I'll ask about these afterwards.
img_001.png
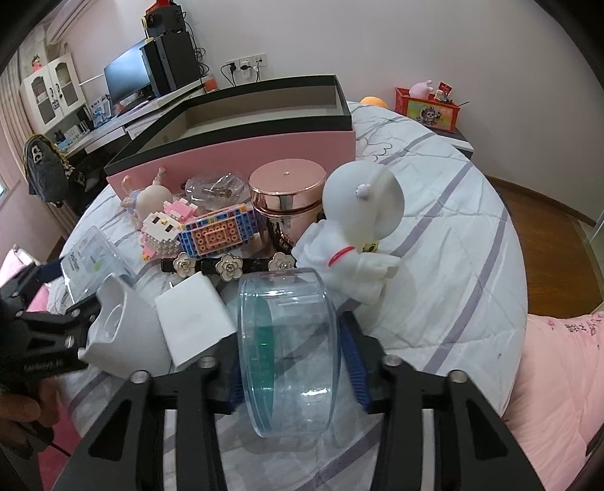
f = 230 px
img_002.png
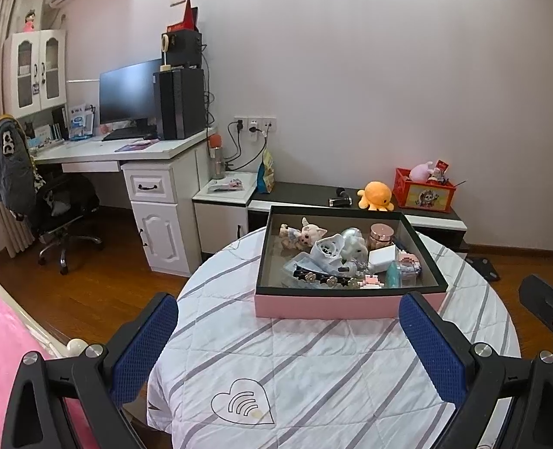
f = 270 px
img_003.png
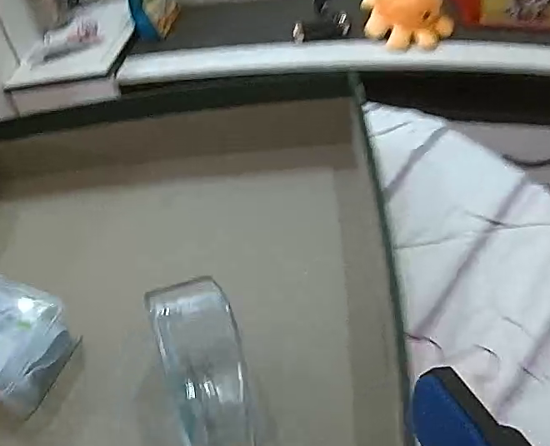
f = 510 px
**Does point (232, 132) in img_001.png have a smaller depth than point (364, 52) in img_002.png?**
Yes

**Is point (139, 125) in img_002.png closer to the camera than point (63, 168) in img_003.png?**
No

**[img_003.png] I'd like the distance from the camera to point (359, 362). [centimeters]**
23.6 centimetres

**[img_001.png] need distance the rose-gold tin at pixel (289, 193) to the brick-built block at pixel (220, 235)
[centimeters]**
4.6 centimetres

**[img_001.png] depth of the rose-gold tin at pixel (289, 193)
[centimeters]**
11.9 centimetres

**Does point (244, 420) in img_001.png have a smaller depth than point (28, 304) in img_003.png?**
Yes

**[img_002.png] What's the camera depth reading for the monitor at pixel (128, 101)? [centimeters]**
135.3 centimetres

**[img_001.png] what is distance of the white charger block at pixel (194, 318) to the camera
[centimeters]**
10.9 centimetres

